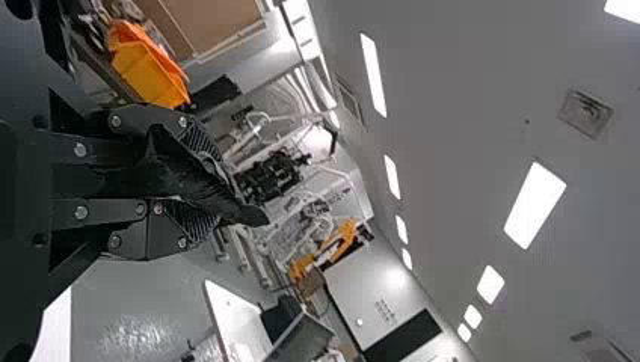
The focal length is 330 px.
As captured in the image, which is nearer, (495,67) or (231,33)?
(495,67)

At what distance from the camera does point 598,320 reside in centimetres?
290.0

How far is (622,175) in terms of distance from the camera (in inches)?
75.23

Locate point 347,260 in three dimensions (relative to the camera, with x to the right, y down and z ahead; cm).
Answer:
(55.5, 197.7, 801.3)

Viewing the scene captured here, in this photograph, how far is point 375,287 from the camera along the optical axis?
25.808ft

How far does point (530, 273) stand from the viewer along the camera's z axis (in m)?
3.51

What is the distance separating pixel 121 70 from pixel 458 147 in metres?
3.04

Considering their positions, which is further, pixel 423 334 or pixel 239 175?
pixel 423 334

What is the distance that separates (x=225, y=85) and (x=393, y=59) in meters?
2.94

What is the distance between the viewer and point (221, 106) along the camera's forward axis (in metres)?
5.00

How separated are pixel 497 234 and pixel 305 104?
3.37 metres

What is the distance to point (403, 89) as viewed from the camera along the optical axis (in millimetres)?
3767

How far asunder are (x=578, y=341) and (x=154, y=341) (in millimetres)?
3922

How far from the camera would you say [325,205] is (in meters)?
4.48

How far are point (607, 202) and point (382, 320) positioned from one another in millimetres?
6425

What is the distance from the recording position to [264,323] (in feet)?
4.27

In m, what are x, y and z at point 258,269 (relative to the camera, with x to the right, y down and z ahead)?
(-0.898, 1.219, 4.435)

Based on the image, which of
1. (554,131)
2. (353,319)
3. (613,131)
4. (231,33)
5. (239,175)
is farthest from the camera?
(353,319)

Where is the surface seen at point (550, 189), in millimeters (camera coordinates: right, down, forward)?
(1693, 74, 2447)

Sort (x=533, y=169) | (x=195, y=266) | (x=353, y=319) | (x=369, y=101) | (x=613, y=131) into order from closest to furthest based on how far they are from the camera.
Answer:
(x=613, y=131) < (x=533, y=169) < (x=195, y=266) < (x=369, y=101) < (x=353, y=319)

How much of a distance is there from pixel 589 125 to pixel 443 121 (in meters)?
1.55

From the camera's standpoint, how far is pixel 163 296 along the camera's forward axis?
215.5 centimetres

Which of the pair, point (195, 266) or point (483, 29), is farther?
point (195, 266)
